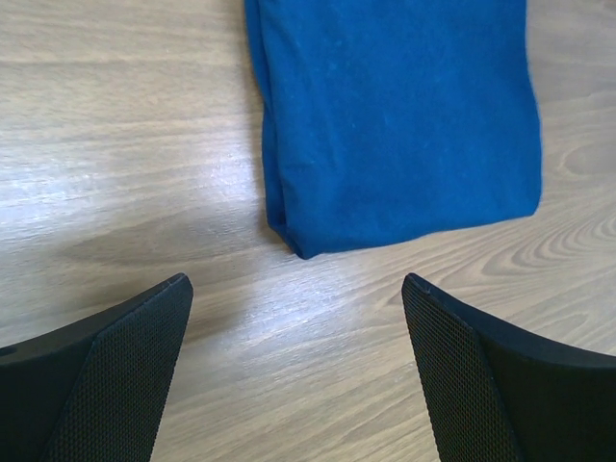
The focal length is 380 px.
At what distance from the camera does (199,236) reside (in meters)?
0.18

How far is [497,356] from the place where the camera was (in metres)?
0.07

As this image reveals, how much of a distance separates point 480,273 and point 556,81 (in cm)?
18.6

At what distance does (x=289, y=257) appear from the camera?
0.21 meters

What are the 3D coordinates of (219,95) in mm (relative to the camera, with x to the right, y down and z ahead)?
(-45, -69, 186)

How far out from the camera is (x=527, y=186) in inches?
10.65

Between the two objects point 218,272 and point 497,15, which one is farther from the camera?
point 497,15

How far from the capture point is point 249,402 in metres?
0.20

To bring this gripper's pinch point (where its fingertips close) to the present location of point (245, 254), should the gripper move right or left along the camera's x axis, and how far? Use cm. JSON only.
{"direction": "left", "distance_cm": 2.7}

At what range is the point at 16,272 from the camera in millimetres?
150

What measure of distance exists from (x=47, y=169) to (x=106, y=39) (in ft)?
0.20

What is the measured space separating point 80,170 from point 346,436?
20.3cm

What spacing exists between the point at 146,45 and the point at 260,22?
5.5cm

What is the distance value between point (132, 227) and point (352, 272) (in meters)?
0.12

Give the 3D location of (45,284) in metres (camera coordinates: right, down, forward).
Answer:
(-0.110, 0.020, 0.155)

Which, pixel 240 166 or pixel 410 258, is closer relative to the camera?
pixel 240 166

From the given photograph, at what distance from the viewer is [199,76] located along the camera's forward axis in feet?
0.60

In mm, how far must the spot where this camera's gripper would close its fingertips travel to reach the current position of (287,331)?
67

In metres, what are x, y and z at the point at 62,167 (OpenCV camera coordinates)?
(-0.104, -0.028, 0.156)

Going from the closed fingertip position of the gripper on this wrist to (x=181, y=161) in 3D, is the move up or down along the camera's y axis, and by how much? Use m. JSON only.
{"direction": "up", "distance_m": 0.054}

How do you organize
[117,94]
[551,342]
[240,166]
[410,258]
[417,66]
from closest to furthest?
[551,342]
[117,94]
[240,166]
[417,66]
[410,258]

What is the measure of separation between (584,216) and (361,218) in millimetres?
268

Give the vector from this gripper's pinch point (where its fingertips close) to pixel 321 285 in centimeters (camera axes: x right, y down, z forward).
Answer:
(1.3, 1.0, 6.7)

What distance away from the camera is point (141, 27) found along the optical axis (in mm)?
169

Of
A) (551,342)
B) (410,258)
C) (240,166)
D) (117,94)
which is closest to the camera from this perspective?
(551,342)

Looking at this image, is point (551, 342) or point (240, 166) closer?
point (551, 342)

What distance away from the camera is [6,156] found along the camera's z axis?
0.485 feet
